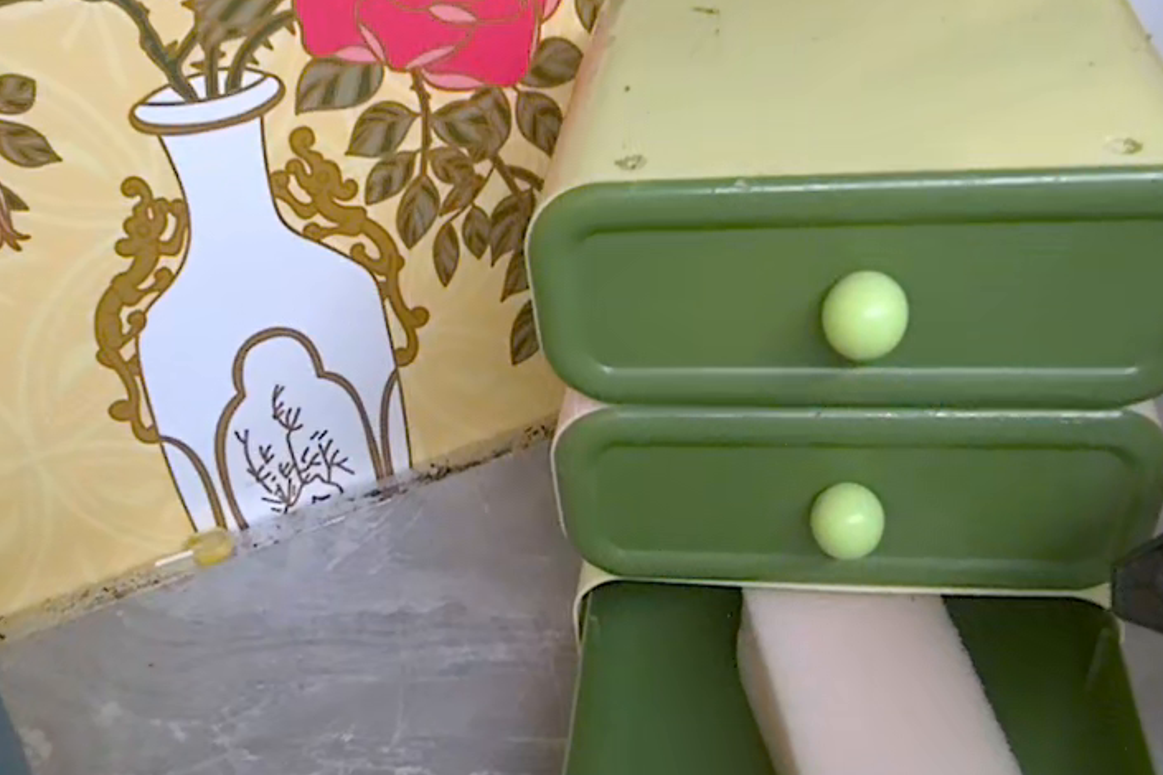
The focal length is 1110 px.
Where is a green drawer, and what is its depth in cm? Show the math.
Position in the image: (1023, 495)
Opposite edges: (559, 498), (1160, 502)
Span in the image = √((1160 - 559)² + (502 - 498)²) = 601 px
True span ≈ 18.0 cm
Depth = focal length × true span / span in the image = 1110 × 18.0 / 601 = 33.2 cm
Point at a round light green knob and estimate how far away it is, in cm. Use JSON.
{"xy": [868, 304], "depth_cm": 29.9}
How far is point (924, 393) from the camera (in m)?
0.318
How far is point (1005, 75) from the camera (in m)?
0.324
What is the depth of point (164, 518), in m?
0.580
